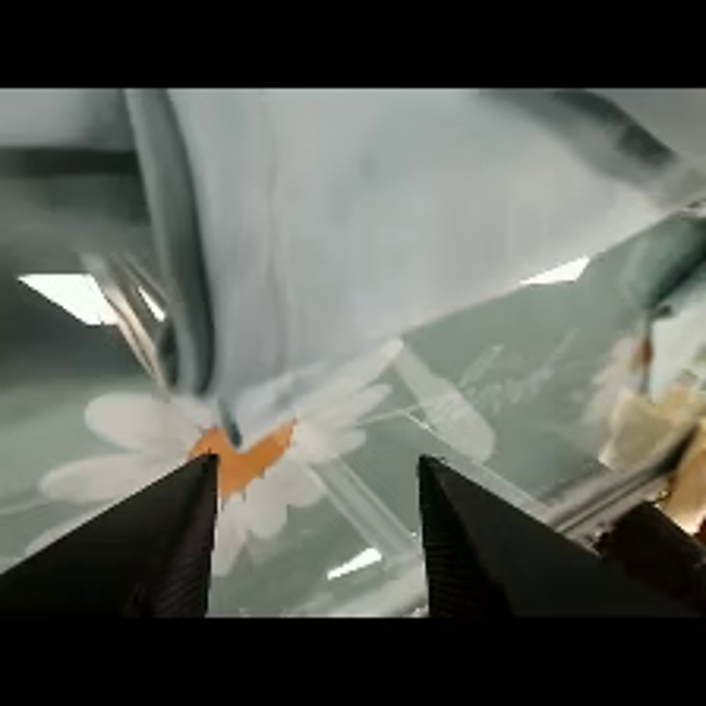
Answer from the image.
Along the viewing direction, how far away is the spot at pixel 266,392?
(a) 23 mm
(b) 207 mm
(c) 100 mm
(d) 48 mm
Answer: b
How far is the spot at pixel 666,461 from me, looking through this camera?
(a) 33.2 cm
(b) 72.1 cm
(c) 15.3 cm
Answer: b
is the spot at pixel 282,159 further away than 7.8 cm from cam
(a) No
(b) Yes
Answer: b
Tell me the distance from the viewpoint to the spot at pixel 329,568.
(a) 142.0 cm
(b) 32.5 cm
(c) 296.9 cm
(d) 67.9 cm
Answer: b
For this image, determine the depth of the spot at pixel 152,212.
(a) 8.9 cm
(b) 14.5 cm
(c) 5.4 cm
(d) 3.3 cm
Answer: b
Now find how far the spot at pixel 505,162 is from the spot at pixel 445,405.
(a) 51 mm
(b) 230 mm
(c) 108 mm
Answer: c
